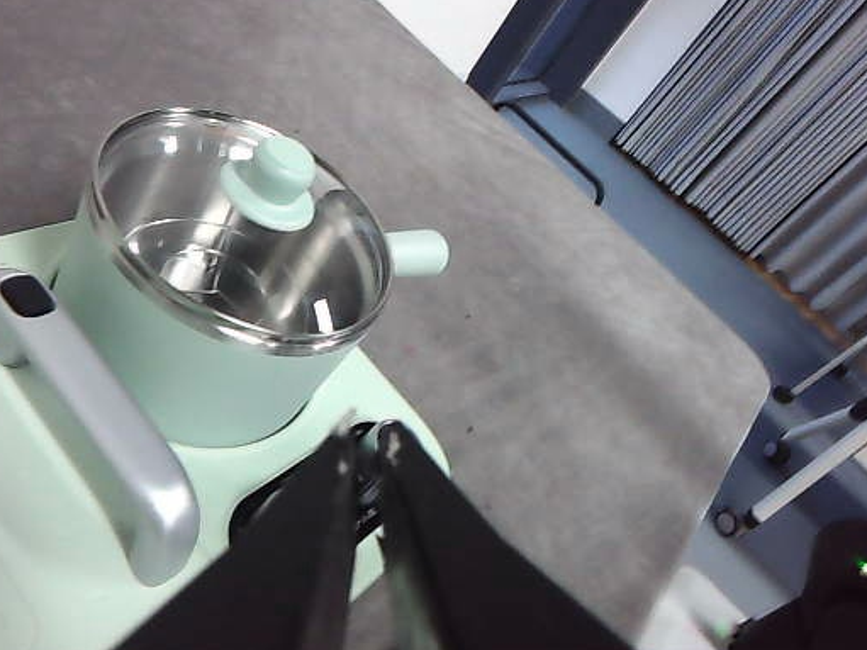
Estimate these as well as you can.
Left or right: where is the steamer at pixel (x=170, y=364) relative to the jaws?
Left.
Would the hand remain short of the steamer at pixel (x=170, y=364) following a 10 centimetres forward move along its axis? (yes/no)
Yes.
